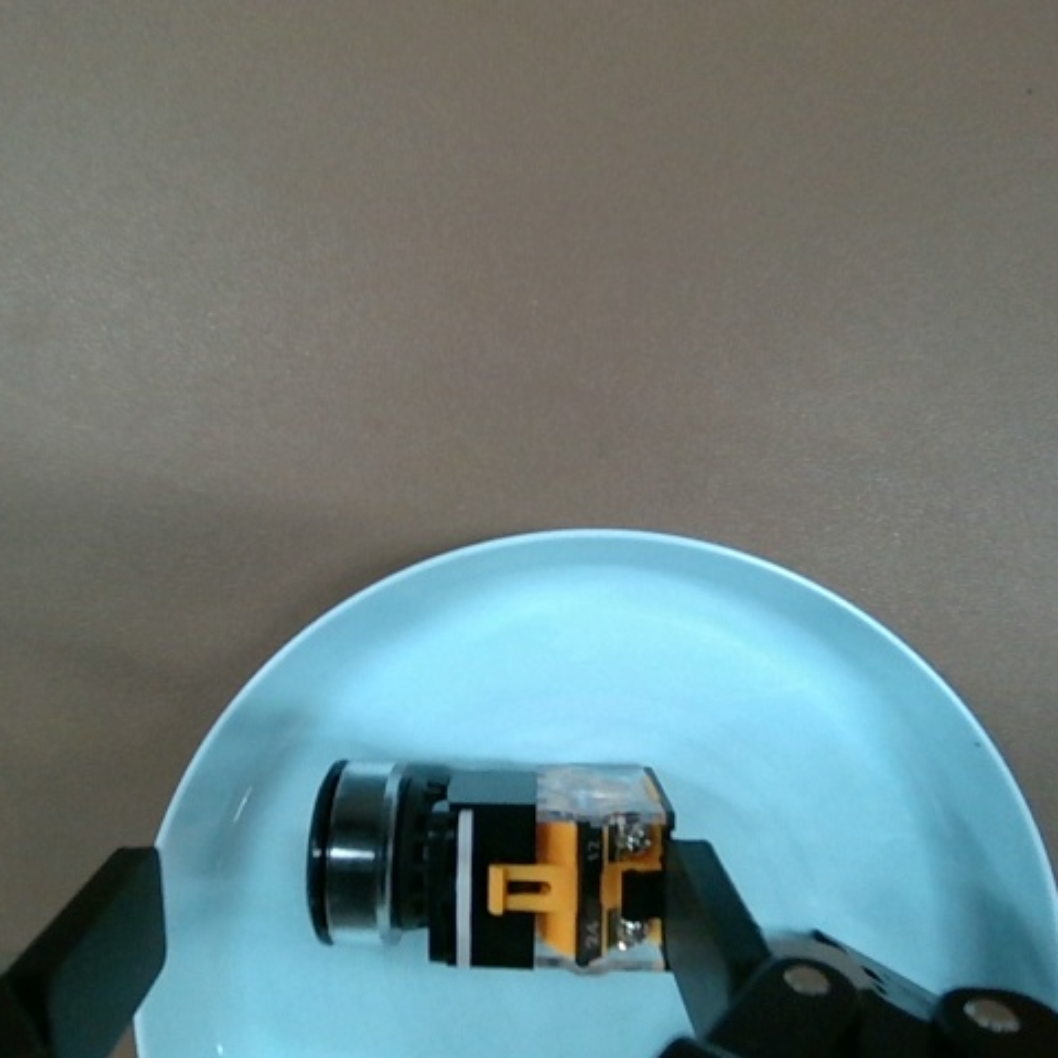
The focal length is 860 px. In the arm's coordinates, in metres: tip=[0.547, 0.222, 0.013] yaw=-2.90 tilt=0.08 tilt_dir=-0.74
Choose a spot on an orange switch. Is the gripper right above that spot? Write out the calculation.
Orange switch: at (501, 880)
Going straight down, the gripper lands at: (420, 861)
Error right in the picture ≈ 0.016 m
Error up in the picture ≈ 0.001 m
Picture right, in the arm's axes = (cos(yaw), sin(yaw)) = (cos(-2.90), sin(-2.90)) = (-0.971, -0.239)
Picture up, in the arm's axes = (-sin(yaw), cos(yaw)) = (0.239, -0.971)
Move = error right × picture right + error up × picture up = 0.016 × (-0.971, -0.239) + 0.001 × (0.239, -0.971) = (-0.015, -0.005) m
Target = tip + move = (0.547, 0.222) + (-0.015, -0.005) = (0.532, 0.217) m
Distance to move = √((-0.015)² + (-0.005)²) = 0.016 m
Lined up (within 0.02 m)? 0.016 < 0.02, so yes
